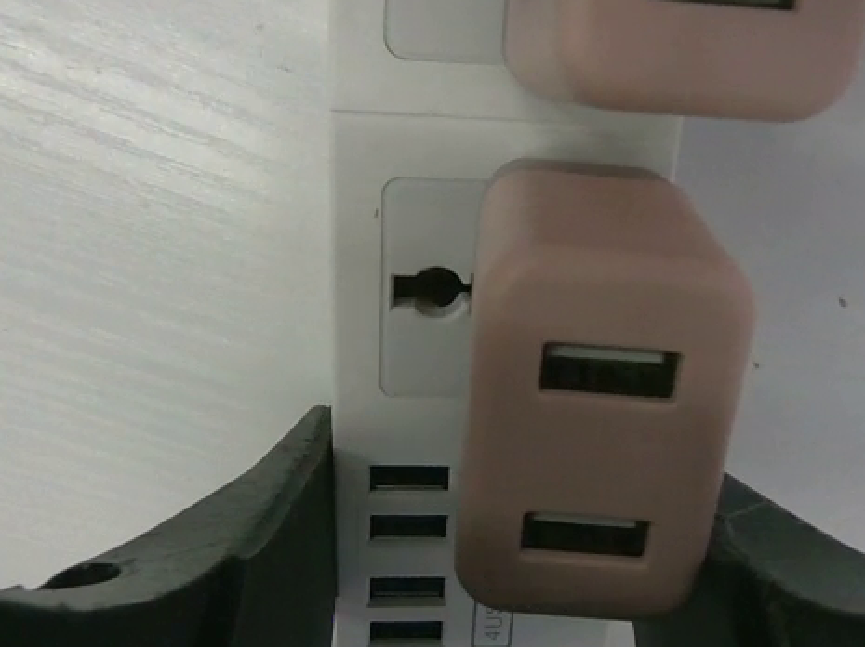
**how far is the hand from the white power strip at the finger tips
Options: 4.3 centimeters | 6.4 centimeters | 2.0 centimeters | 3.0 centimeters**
6.4 centimeters

